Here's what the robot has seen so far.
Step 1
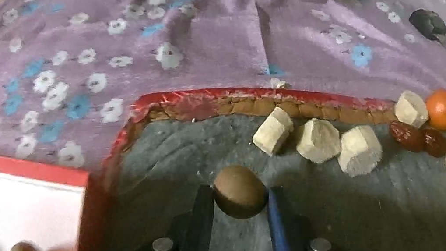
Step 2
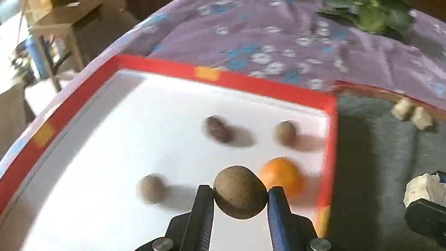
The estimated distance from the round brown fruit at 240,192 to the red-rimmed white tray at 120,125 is 0.186 m.
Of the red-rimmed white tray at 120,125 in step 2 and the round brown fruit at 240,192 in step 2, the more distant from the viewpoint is the red-rimmed white tray.
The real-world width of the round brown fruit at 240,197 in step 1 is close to 0.022 m.
